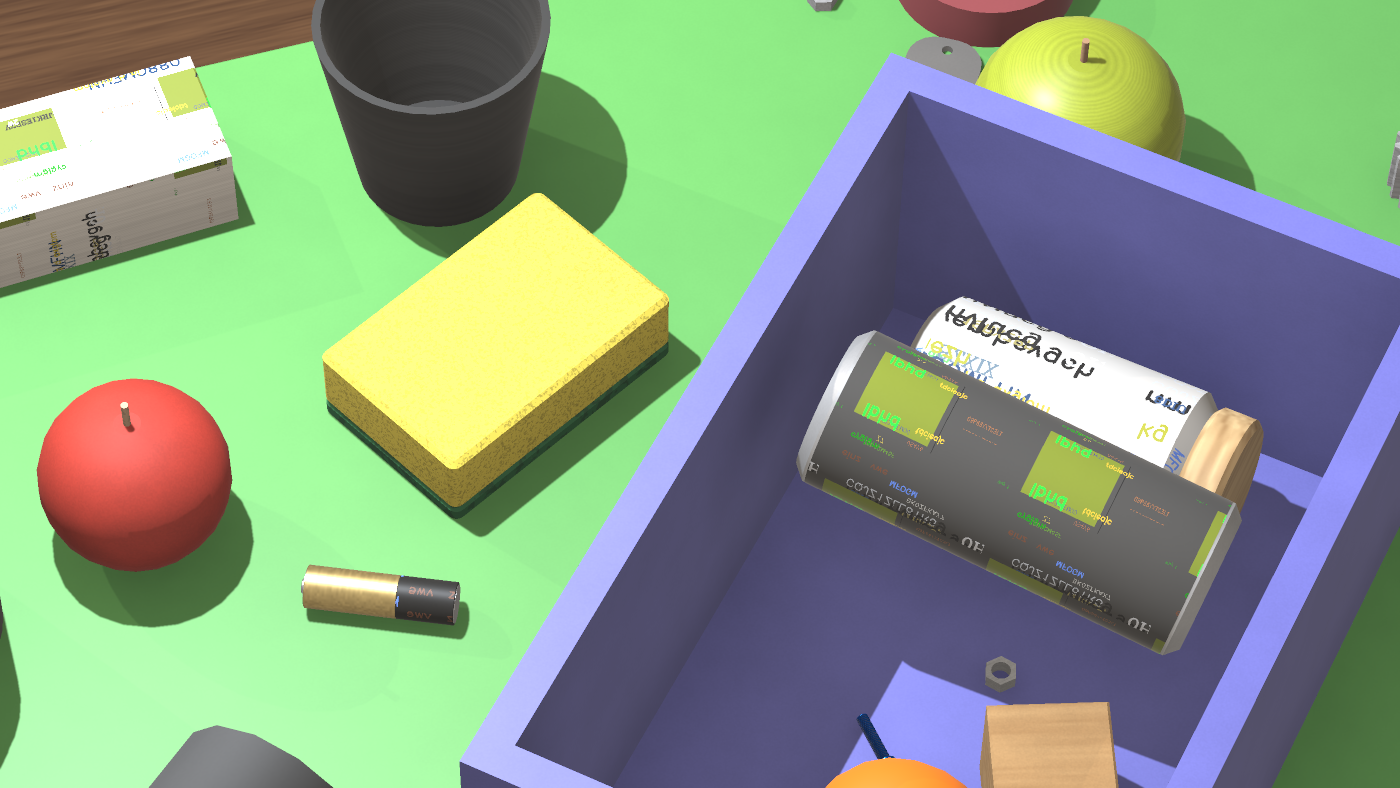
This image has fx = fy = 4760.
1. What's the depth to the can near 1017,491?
1.5 m.
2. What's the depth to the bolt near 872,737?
1.5 m.
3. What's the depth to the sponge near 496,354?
1.6 m.
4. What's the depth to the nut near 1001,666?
1.5 m.
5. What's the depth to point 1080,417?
1.5 m.
